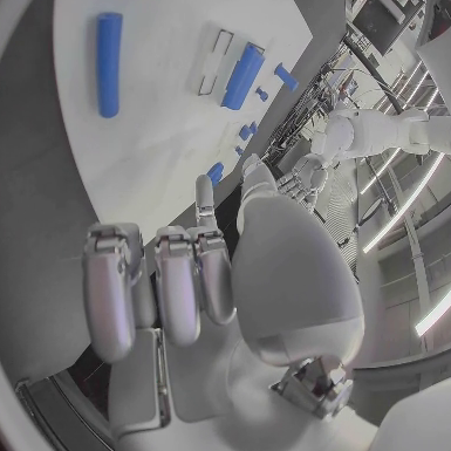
1. Depth estimate for the block at x=245, y=74, please. In cm, please. Return JSON.
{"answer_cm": 14.4}
2. Actual length of the block at x=245, y=74, please. In cm, please. Return JSON.
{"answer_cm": 6.4}
